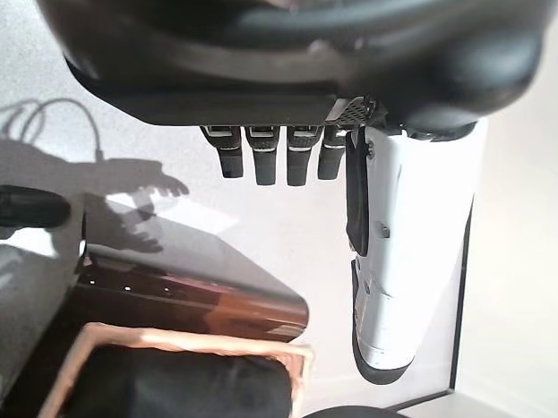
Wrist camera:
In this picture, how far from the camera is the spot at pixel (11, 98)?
Maybe 45.5 cm.
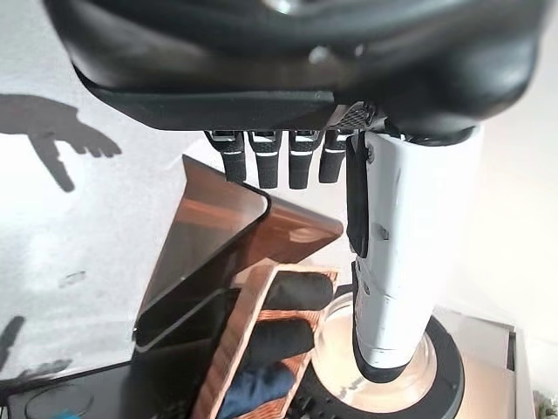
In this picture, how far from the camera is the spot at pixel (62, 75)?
Maybe 47.9 cm.
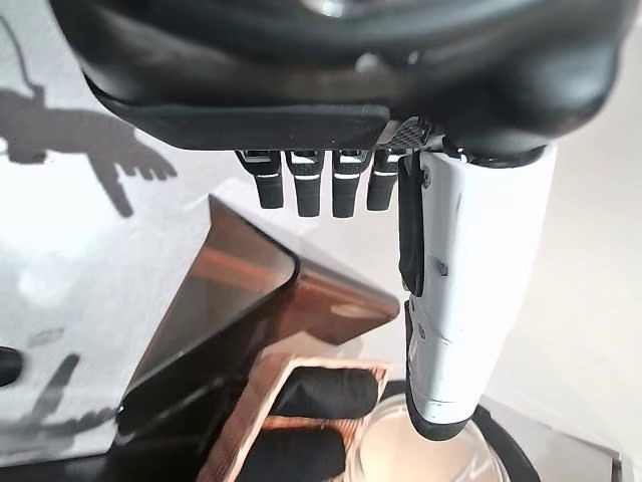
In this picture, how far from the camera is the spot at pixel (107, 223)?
Maybe 49.0 cm.
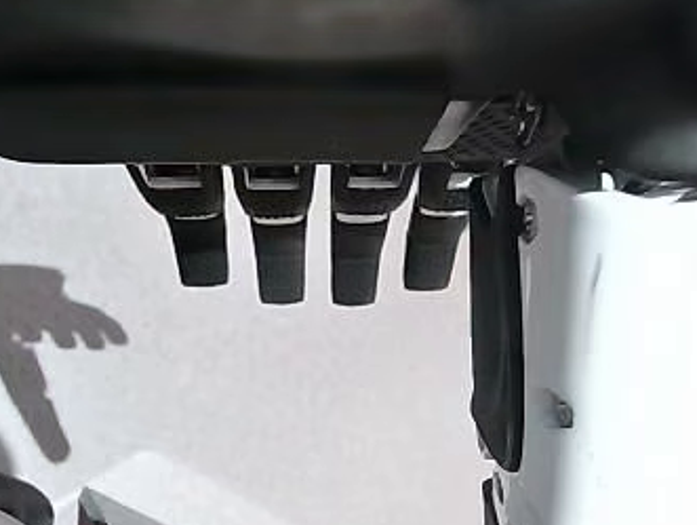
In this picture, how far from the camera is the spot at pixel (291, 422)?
Maybe 67.4 cm.
